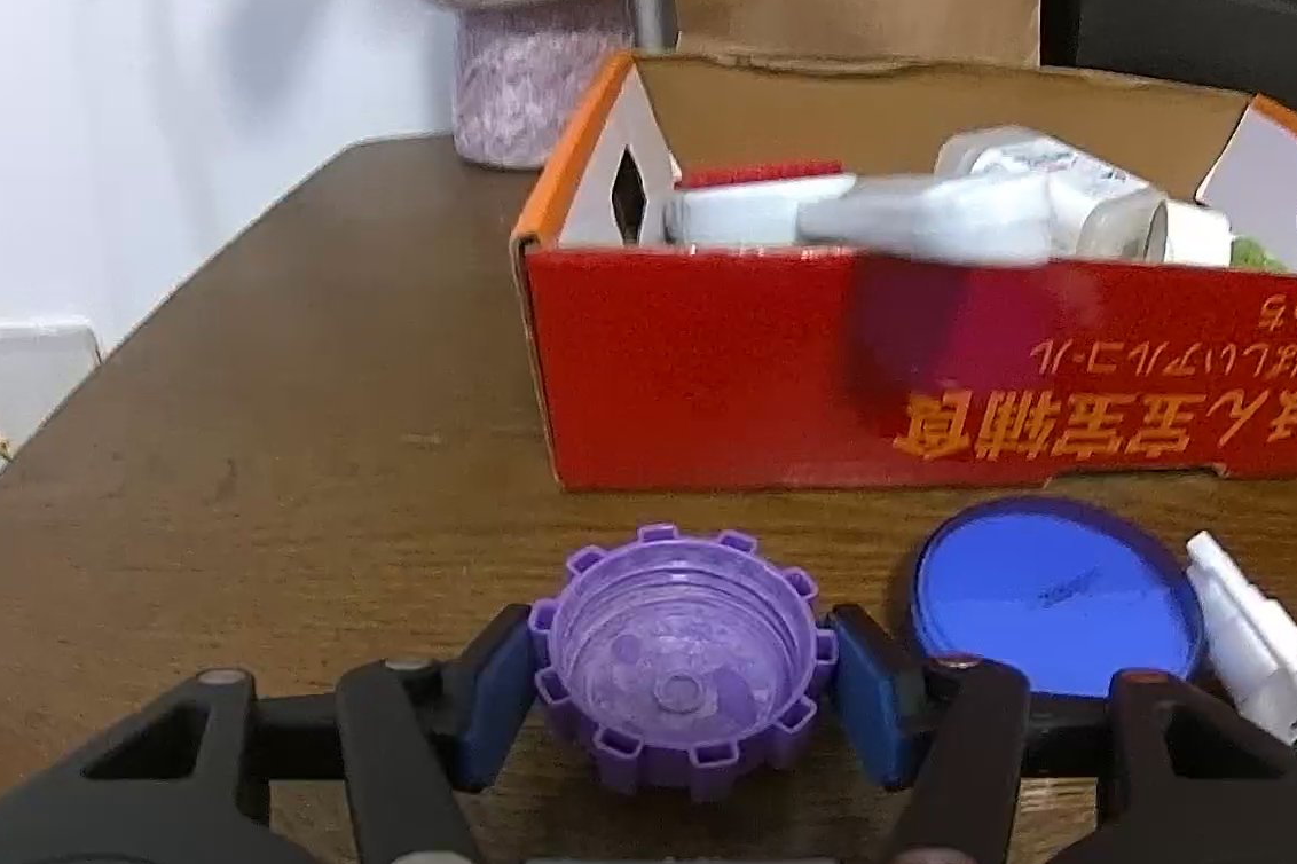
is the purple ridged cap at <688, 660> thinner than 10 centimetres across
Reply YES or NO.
YES

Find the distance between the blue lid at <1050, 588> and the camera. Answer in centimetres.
17 centimetres

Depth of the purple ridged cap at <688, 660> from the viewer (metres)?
0.14 metres

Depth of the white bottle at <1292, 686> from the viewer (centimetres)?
13 centimetres

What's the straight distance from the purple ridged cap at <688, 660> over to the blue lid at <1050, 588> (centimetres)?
8 centimetres

